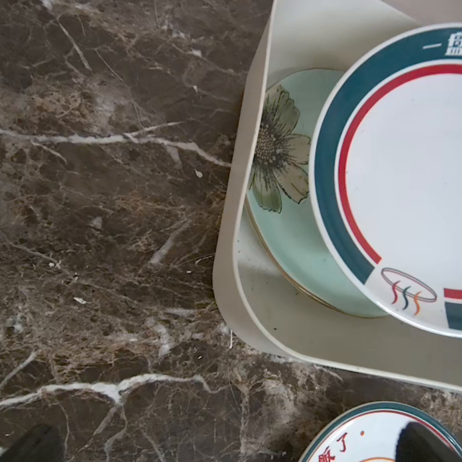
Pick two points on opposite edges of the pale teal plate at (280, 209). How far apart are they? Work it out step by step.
Actual size ≈ 17.0 cm
Opposite edges: (283, 79), (324, 304)
Size in the image = √((324 − 283)² + (304 − 79)²) = 229 px
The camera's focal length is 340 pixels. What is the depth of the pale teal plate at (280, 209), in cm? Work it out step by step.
Depth = focal length × actual size ÷ size in the image = 340 × 17.0 ÷ 229 = 25.2 cm
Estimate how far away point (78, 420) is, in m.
0.204
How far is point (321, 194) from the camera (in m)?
0.202
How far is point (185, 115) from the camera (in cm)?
27.6
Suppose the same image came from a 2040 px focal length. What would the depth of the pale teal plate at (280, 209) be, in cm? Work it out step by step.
Depth = focal length × actual size ÷ size in the image = 2040 × 17.0 ÷ 229 = 151.4 cm
